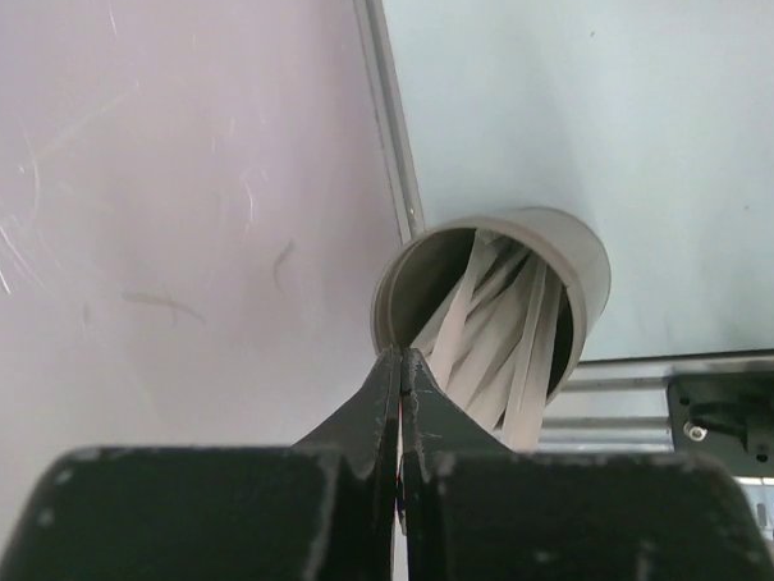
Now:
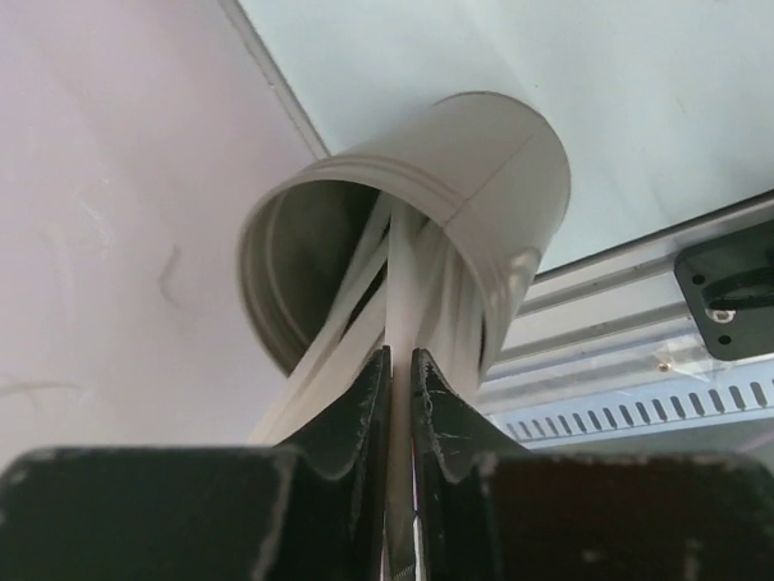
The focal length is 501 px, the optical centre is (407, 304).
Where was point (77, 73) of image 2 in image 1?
[273, 91]
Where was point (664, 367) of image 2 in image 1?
hidden
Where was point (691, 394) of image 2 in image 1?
hidden
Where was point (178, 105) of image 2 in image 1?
[325, 139]
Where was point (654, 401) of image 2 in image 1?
hidden
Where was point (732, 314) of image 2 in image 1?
[704, 434]
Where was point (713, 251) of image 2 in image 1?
[698, 383]
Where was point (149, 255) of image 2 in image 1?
[273, 240]
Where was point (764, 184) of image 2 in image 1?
[746, 345]
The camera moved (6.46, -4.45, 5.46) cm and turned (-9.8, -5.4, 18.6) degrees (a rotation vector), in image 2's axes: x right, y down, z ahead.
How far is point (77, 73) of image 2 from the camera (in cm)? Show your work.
In image 1: (273, 91)
Lens distortion: small
With the camera's turn undone = (273, 91) rotated by (9.8, 5.4, -18.6) degrees = (235, 42)
Disparity in x = 235 - 77 = 158 px
Pixels from centre = 235 - 407 = -172 px
Depth = (focal length * move right - pixels from centre * move ahead) / disparity = (501 * 6.46 - (-172) * 5.46) / 158 = (3236.46 - (-939.12)) / 158 = 4175.58 / 158 = 26.4 cm
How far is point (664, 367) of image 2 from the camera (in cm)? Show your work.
In image 1: hidden, so can't triangulate
Depth ~ 30.3 cm
